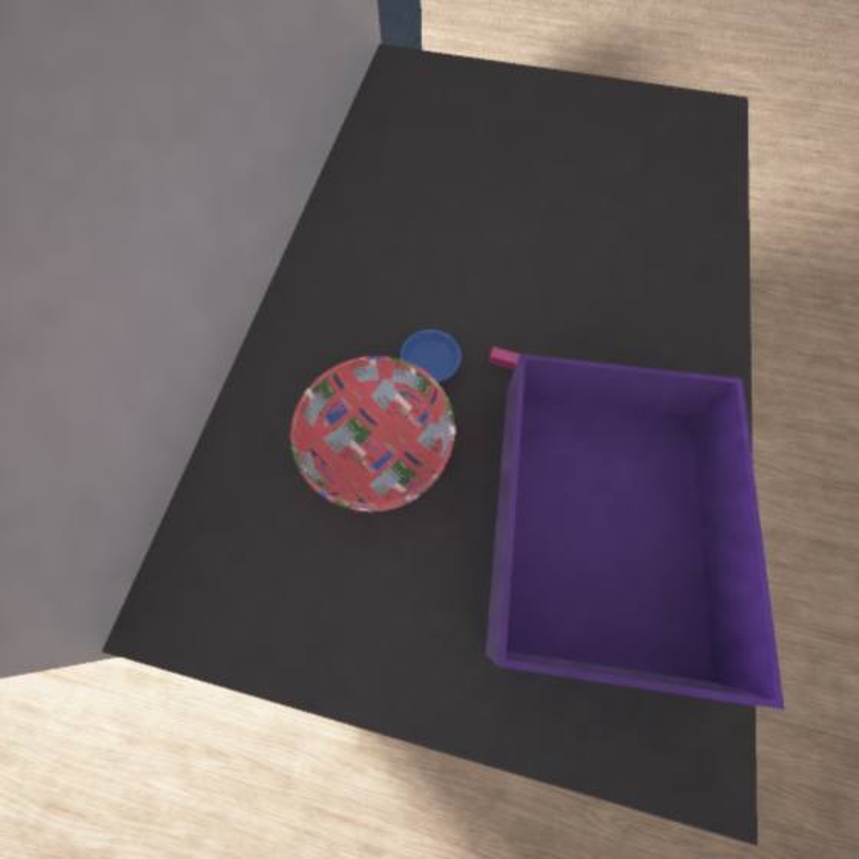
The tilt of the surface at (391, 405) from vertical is 60°.
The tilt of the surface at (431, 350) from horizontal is 0°.
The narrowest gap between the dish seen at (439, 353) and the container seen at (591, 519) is 7.8 cm.
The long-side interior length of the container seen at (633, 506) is 33.2 cm.
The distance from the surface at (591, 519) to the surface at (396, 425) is 28.7 cm.
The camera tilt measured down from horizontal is 69°.
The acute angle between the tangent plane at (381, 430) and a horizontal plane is 0°.
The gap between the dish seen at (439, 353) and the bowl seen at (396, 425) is 2.2 cm.
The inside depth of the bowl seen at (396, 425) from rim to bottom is 6.9 cm.
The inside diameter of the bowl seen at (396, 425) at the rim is 19.4 cm.
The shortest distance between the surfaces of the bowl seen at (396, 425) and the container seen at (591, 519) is 6.8 cm.
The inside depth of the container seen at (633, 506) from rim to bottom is 10.0 cm.
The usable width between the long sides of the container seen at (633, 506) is 25.1 cm.
